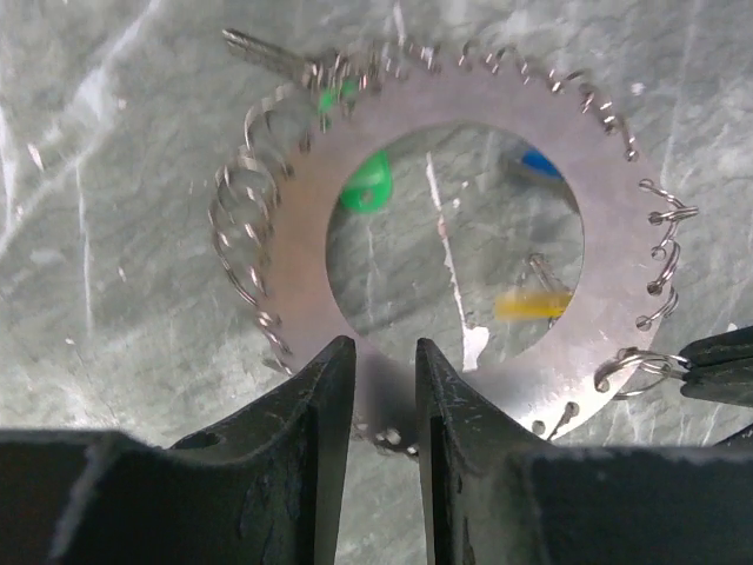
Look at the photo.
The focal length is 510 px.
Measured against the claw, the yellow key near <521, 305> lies right.
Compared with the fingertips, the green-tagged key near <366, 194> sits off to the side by 1.0 cm to the left.
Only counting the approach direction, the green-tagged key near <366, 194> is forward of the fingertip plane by 7.7 cm.
